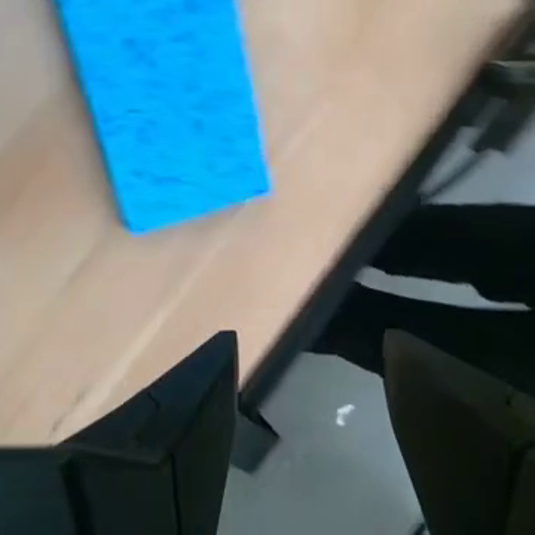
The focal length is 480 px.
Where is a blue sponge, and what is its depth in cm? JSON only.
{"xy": [155, 46], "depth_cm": 17.4}
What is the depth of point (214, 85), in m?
0.189
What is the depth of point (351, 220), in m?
0.263
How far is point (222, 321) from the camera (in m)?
0.240
